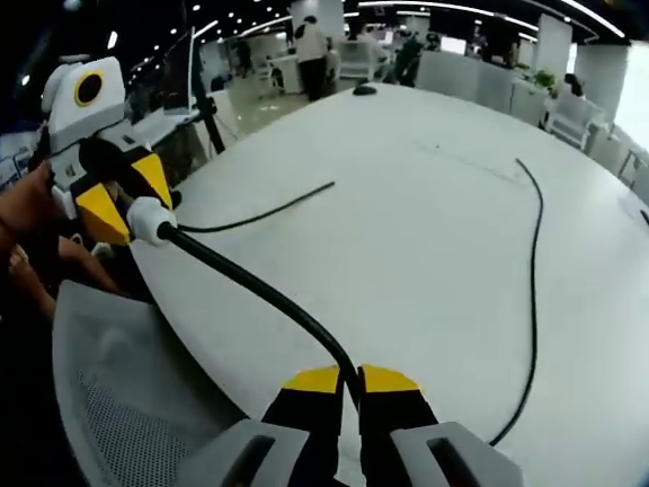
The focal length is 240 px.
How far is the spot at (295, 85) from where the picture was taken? 327.4 cm
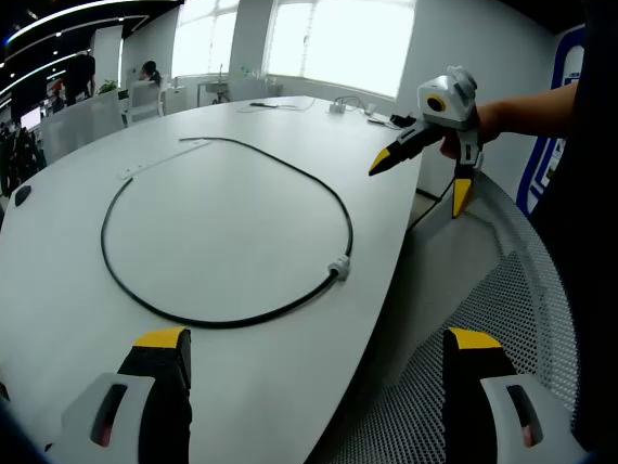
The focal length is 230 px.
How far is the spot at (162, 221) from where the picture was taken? 31.5 cm
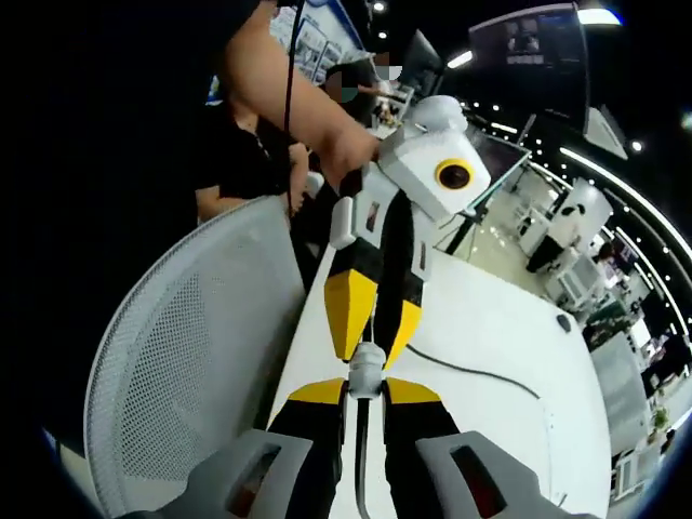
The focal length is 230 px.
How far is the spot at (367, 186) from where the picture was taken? 14.2 cm
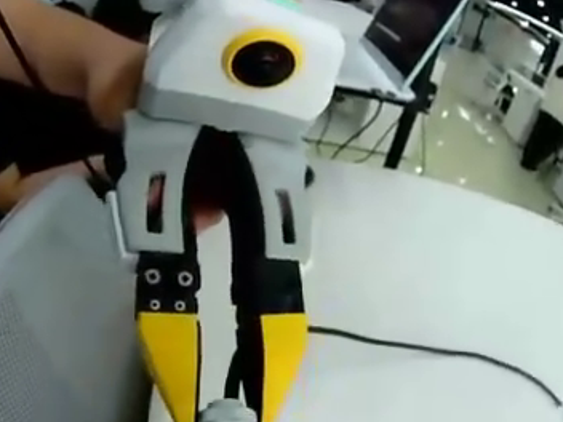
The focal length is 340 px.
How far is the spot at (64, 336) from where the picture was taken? 22.1 cm
